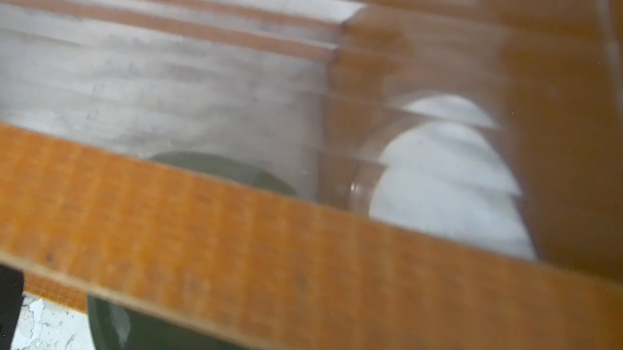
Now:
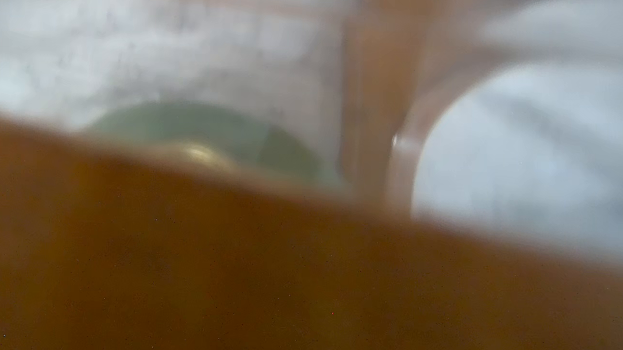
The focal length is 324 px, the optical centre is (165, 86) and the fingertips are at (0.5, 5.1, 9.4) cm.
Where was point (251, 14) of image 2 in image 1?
[244, 87]
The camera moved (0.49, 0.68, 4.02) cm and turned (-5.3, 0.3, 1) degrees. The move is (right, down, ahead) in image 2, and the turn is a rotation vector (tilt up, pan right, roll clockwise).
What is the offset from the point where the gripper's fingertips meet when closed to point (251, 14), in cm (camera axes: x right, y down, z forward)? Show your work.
Same point in image 1: (244, 87)
Lens distortion: small, but non-square pixels can throw off triangulation
Estimated depth ≈ 18.3 cm
Right of the camera ≈ 4.8 cm
Down from the camera ≈ -3.8 cm
From the fingertips = (right, down, depth) − fingertips = (4.8, -3.8, 18.3) − (0.5, 5.1, 9.4) = (4.3, -8.9, 8.9) cm
Between the fingers? no
